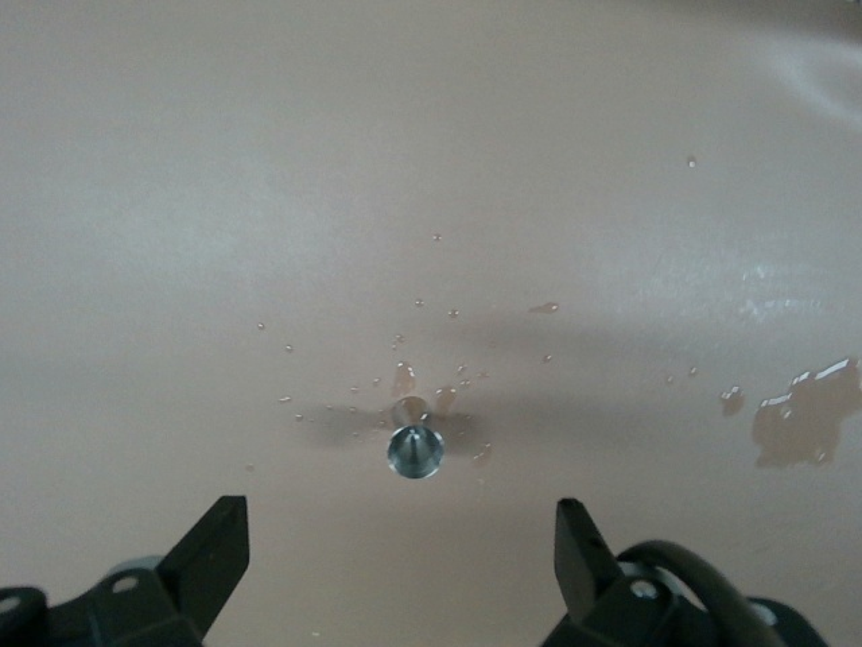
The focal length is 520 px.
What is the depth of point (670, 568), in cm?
30.1
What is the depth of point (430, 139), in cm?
52.5
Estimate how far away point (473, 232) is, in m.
0.54
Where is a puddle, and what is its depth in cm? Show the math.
Position in the image: (807, 417)
Edges: (804, 374), (811, 463)
Span in pixels = sqrt((811 - 804)**2 + (463 - 374)**2) = 89 px
True span ~ 10.4 cm
Depth = focal length * true span / span in pixels = 520 * 10.4 / 89 = 60.8 cm
